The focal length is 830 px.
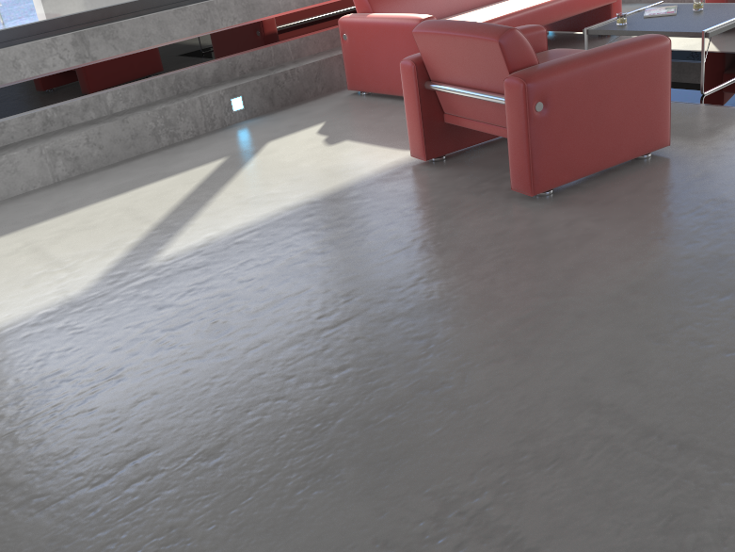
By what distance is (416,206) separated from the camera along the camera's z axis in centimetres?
461

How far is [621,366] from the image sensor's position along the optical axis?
2925mm

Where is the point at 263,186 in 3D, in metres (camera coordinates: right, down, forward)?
(-0.66, -0.57, 5.30)

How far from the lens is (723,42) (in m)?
7.07

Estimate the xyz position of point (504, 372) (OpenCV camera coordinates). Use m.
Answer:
(0.49, 0.34, 2.99)

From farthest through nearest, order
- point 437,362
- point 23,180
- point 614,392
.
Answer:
point 23,180 > point 437,362 > point 614,392

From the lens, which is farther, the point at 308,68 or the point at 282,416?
the point at 308,68

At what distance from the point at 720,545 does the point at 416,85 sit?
3425 millimetres

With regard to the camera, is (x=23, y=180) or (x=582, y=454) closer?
(x=582, y=454)

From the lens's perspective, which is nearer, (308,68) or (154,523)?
(154,523)

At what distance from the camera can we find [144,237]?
4763 millimetres

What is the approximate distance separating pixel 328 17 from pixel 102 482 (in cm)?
590

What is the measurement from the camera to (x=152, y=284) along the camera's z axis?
163 inches

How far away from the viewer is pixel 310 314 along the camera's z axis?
11.8 ft

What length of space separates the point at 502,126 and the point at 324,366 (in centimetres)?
211

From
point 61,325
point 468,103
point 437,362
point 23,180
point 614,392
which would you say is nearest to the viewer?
point 614,392

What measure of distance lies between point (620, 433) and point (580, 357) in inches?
18.1

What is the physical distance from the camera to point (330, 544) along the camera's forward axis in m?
2.32

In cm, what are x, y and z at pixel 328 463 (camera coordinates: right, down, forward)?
(-12, 60, 265)

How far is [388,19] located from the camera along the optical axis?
660cm

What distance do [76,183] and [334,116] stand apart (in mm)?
2071

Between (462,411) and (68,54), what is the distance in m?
4.80

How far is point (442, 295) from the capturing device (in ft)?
11.8
